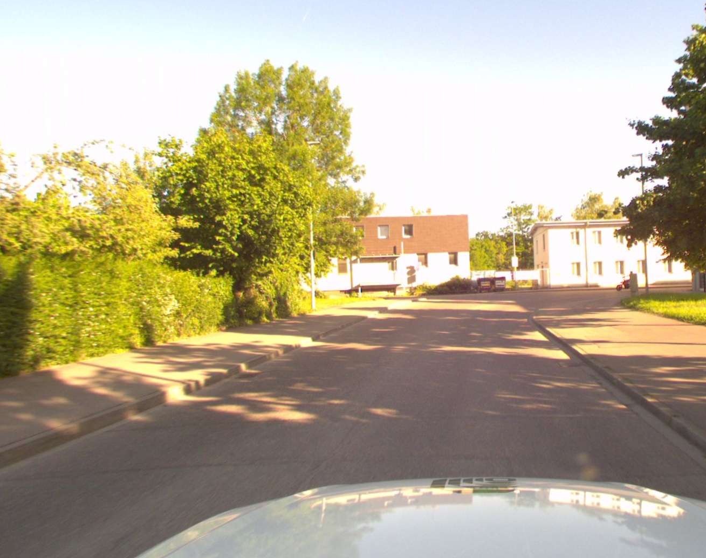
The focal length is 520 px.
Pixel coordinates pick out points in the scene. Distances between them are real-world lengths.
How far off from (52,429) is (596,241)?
50.1 meters

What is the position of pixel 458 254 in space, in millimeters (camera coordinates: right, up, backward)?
(10541, 2302, -49790)

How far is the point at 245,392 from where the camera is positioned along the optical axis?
8.36 metres

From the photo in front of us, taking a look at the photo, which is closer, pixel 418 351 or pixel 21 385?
pixel 21 385

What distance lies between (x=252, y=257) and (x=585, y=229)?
38.8 m

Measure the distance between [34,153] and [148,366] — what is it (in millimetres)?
4820

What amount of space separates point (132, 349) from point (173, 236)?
3.03m

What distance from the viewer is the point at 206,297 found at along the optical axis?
17.7m

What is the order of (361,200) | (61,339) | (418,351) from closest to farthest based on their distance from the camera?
(418,351), (61,339), (361,200)

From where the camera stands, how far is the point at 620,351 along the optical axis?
29.1ft

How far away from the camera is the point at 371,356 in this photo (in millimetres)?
10854

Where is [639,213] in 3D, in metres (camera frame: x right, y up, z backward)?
(7.41, 1.68, -12.26)

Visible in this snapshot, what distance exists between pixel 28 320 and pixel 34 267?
38.0 inches

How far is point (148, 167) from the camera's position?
73.4 ft

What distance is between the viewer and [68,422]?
6.78 m

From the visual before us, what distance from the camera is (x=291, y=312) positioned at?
24148 mm

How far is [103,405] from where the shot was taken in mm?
7596

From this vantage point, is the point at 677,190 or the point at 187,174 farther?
the point at 187,174

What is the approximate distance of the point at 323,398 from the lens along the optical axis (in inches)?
287

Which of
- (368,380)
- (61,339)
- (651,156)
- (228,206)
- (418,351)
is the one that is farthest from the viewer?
(228,206)

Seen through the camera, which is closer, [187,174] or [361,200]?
[187,174]

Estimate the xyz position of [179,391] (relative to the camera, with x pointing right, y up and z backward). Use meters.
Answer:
(-2.48, -1.68, -8.68)

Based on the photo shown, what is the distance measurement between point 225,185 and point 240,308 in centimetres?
444
